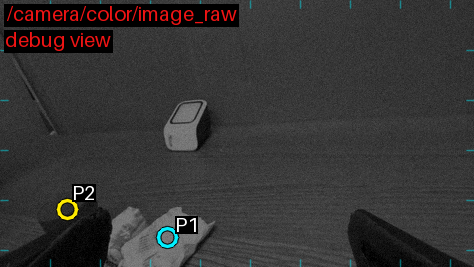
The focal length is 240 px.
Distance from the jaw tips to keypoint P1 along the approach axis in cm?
Around 15.3 cm forward.

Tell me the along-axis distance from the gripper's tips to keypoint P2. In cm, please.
About 16.3 cm along the axis.

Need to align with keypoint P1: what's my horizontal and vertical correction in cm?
Shift 8.9 cm left and 18.2 cm down.

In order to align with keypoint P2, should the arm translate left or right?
Left, that's it.

